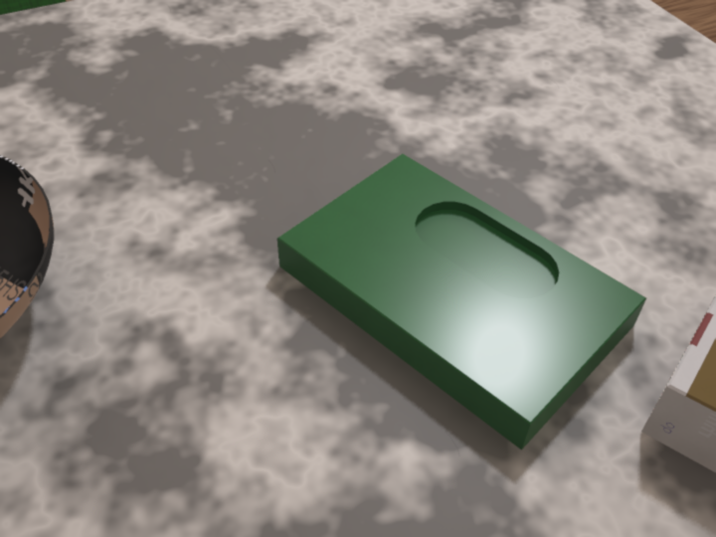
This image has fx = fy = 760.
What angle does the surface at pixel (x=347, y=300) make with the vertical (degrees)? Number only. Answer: 0
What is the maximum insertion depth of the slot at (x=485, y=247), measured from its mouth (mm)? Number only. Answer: 5
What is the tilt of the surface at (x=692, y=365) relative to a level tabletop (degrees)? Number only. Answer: 0
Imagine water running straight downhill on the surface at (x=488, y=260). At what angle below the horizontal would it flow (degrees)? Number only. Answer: 0
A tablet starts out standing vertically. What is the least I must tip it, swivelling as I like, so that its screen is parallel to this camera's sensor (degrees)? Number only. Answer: 47
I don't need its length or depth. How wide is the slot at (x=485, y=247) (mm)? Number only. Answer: 32
